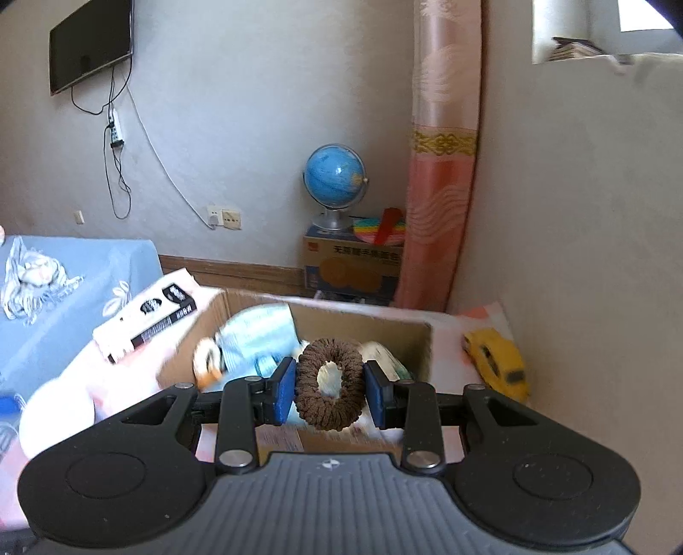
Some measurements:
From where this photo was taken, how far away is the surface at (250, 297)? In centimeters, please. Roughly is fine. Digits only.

34

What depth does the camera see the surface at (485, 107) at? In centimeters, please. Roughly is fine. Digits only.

55

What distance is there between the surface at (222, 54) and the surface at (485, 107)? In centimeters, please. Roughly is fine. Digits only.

97

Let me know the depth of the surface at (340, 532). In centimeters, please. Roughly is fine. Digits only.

4

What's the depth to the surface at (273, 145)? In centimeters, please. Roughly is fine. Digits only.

110

